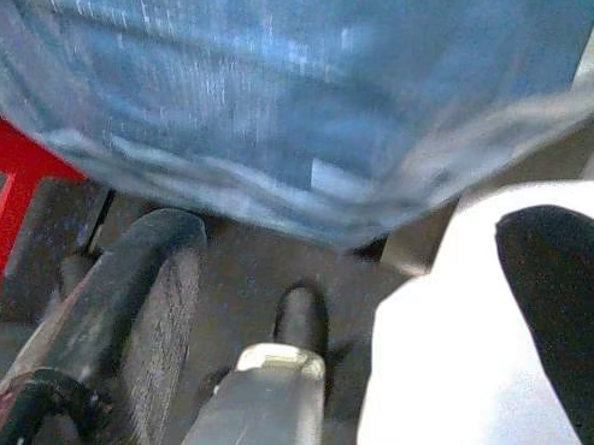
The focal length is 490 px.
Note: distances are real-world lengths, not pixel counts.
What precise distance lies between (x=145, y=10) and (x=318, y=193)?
126mm

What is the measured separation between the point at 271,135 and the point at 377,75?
6.4 centimetres

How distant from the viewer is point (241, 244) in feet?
2.122

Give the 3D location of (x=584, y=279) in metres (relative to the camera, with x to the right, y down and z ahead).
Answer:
(0.045, 0.009, 0.077)

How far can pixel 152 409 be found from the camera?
0.225 feet

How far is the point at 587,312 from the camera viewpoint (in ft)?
0.254

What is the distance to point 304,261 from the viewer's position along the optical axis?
0.646 m

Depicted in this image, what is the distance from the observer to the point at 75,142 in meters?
0.272

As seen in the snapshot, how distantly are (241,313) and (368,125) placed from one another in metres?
0.503

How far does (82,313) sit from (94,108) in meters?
0.185

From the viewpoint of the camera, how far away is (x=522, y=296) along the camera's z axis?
0.307 feet

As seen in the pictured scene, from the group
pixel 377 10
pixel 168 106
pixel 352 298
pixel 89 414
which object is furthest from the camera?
pixel 352 298

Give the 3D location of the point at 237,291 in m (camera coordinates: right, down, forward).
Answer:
(-0.079, 0.093, 0.650)

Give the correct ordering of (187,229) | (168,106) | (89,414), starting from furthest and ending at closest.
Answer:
(168,106) → (187,229) → (89,414)

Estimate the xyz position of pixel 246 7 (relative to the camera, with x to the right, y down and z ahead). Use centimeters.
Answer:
(-1.5, -6.4, 14.4)

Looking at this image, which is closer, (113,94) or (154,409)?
(154,409)

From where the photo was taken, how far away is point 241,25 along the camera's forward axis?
149 millimetres

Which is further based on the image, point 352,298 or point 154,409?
point 352,298

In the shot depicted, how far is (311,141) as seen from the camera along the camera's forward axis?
0.204 meters

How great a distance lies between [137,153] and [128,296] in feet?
0.691

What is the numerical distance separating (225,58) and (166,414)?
12.0 centimetres

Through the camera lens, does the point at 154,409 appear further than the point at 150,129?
No

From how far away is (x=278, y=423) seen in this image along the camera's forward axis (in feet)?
0.717
